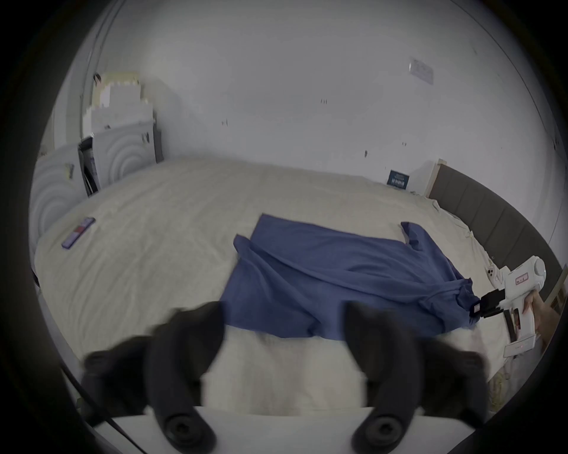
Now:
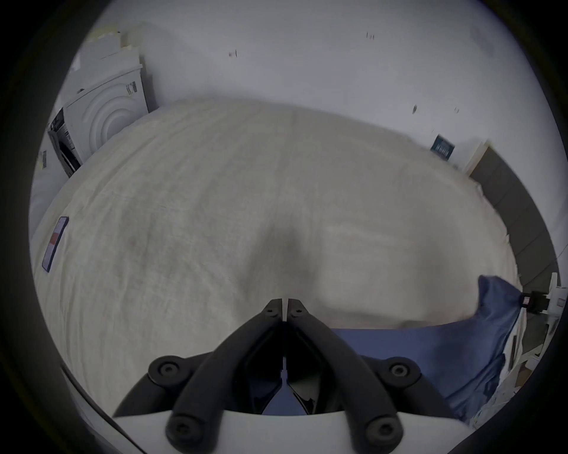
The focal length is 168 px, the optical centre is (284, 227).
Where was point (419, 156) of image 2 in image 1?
[370, 189]
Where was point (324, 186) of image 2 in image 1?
[272, 209]
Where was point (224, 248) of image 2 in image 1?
[210, 234]
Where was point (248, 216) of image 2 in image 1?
[224, 221]
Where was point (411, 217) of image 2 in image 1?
[338, 223]
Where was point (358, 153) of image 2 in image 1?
[305, 192]
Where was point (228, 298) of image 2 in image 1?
[207, 253]
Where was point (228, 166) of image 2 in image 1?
[216, 200]
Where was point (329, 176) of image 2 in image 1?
[277, 205]
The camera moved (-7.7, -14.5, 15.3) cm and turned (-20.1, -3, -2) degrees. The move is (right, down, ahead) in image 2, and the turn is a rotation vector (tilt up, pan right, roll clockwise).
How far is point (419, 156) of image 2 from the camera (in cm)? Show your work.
Same point in image 1: (370, 189)
Lens distortion: too large to triangulate
Estimated depth: about 50.9 cm
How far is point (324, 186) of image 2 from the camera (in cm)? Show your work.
Same point in image 1: (272, 209)
Lens distortion: small
Corrected for the turn = (272, 209) rotated by (20.1, 3, 2) degrees = (282, 144)
Parallax in x = 282 - 324 = -42 px
Pixels from centre = 282 - 284 = -2 px
Depth = (focal length * move right - pixels from centre * move ahead) / parallax = (168 * (-7.7) - (-2) * 15.3) / (-42) = (-1293.6 - (-30.6)) / (-42) = -1263 / (-42) = 30.1 cm
